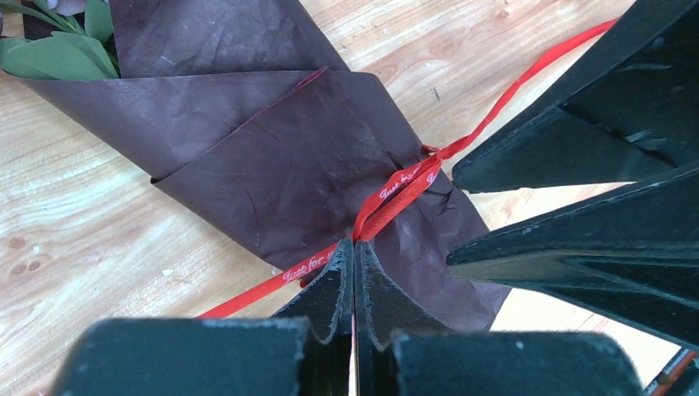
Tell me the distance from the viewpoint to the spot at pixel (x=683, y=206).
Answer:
It's 6.9 centimeters away.
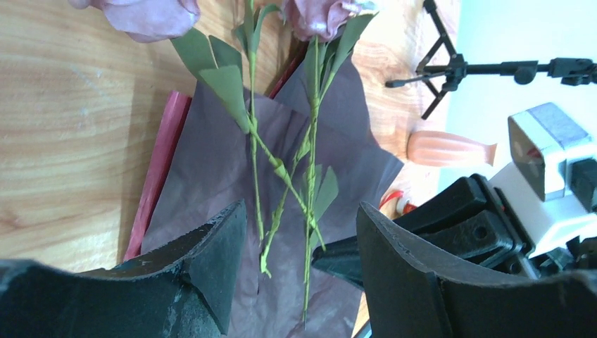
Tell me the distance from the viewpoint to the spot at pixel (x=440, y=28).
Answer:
It's 45.0 centimeters away.
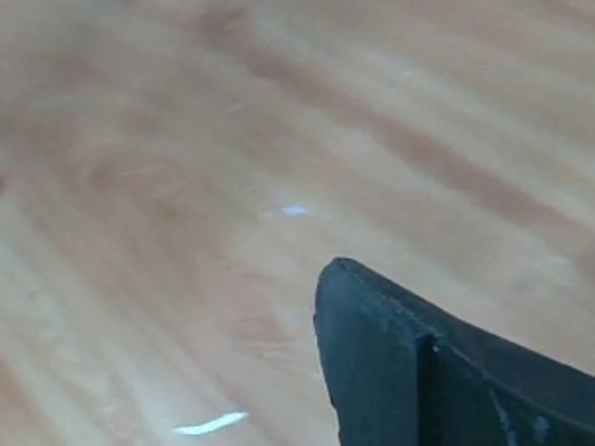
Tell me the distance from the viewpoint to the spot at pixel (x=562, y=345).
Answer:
It's 35.1 centimeters away.
